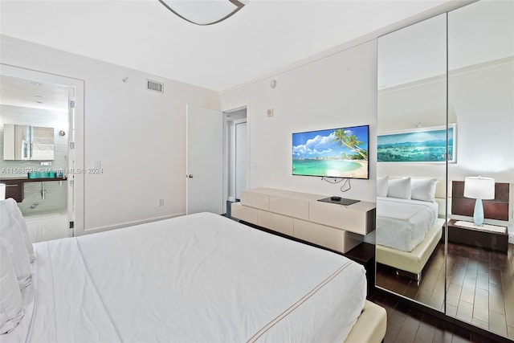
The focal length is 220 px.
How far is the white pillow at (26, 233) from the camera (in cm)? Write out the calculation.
Edges: (7, 198), (34, 259)
Real span ≈ 38.8 cm
Apparent span = √((34 − 7)² + (259 − 198)²) = 67 px
Depth = focal length × real span / apparent span = 220 × 38.8 / 67 = 127.4 cm
